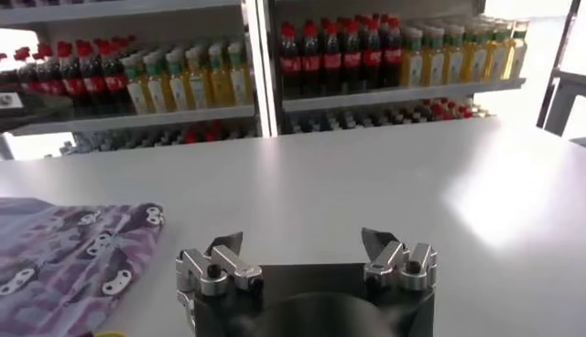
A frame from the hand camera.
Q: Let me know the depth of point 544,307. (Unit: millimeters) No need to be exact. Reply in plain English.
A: From where the picture was taken, point 544,307 is about 227 mm away.
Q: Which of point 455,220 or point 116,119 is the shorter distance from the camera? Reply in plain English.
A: Comparing point 455,220 with point 116,119, the nearer to the camera is point 455,220.
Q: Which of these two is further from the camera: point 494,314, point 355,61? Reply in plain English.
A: Comparing point 355,61 and point 494,314, the more distant object is point 355,61.
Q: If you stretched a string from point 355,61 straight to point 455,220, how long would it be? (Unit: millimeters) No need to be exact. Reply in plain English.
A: Point 455,220 lies at a distance from point 355,61 of about 840 mm.
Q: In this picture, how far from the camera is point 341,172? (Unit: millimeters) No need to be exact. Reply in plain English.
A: From where the picture was taken, point 341,172 is about 435 mm away.
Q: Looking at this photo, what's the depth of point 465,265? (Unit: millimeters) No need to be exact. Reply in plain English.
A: The range from the camera to point 465,265 is 268 mm.
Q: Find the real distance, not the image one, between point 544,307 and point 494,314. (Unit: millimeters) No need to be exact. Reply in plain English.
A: Taking depth into account, point 544,307 and point 494,314 are 40 mm apart.
